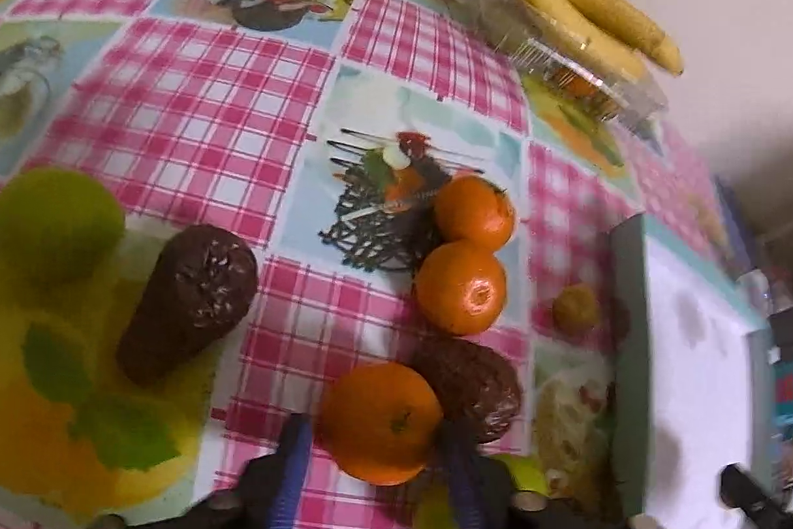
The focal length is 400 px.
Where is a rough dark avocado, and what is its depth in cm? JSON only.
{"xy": [472, 384], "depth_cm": 13.4}
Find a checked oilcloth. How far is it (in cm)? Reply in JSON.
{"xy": [182, 87], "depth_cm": 15.3}
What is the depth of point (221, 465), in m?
0.121
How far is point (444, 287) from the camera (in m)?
0.143
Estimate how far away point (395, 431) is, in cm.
11.4
